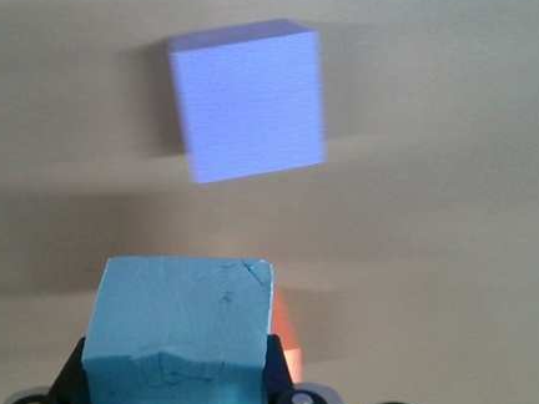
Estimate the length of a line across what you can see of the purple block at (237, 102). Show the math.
Actual span ≈ 6.3 cm
Opposite edges: (179, 111), (321, 89)
Span in the image = √((321 - 179)² + (111 - 89)²) = 144 px
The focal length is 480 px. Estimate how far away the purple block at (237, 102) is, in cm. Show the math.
Distance from the camera = focal length × actual span / span in the image = 480 × 6.3 / 144 = 21.0 cm
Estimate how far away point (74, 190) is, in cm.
28.7
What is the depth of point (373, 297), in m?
0.34
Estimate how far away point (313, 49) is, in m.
0.20
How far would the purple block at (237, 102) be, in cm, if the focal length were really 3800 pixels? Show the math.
Distance from the camera = focal length × actual span / span in the image = 3800 × 6.3 / 144 = 166.2 cm
